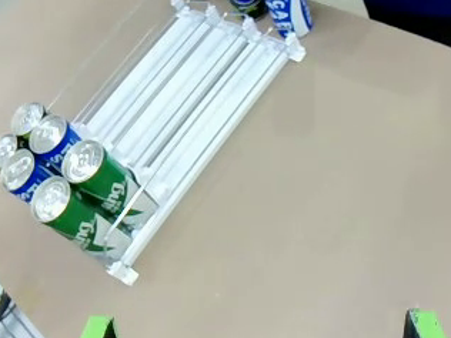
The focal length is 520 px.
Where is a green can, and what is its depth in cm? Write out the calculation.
Position in the image: (87, 169)
Endpoints: (93, 200), (123, 167)
Span in the image = √((123 - 93)² + (200 - 167)²) = 45 px
Real span ≈ 4.8 cm
Depth = focal length · real span / span in the image = 520 · 4.8 / 45 = 55.5 cm
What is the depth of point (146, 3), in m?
0.842
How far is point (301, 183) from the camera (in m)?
0.599
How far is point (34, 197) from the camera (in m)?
0.511
